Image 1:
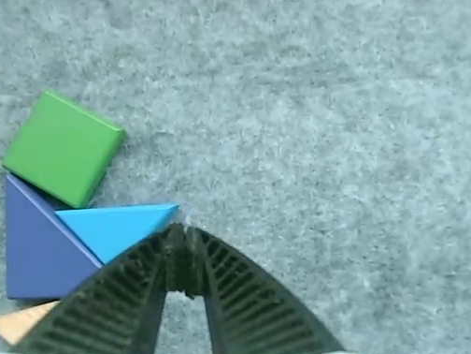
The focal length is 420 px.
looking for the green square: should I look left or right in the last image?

left

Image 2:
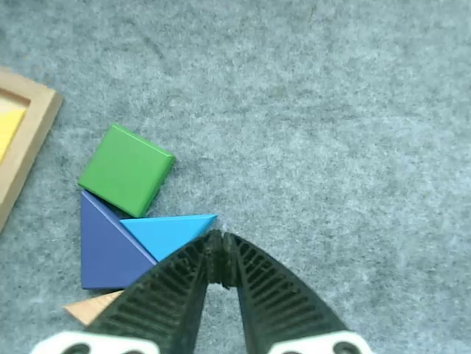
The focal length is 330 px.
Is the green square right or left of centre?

left

